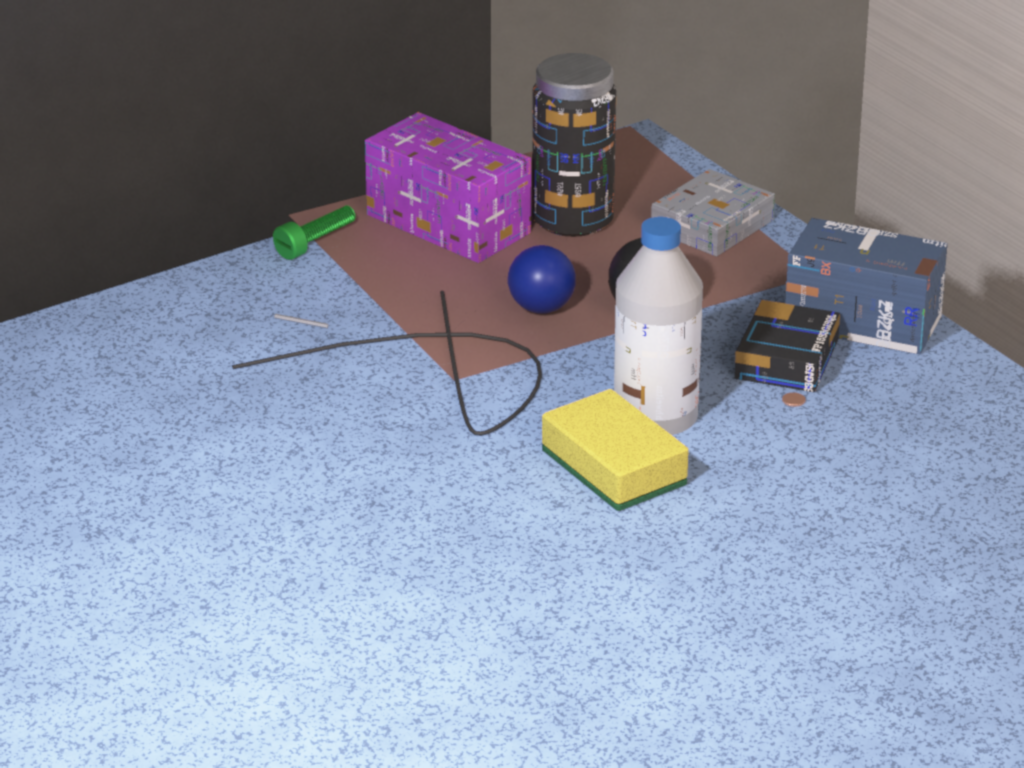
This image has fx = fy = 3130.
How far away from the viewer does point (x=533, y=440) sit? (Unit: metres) 2.45 metres.
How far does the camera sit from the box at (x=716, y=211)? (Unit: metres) 2.70 metres.
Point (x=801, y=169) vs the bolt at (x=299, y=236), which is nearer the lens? The bolt at (x=299, y=236).
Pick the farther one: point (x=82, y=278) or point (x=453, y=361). Point (x=82, y=278).
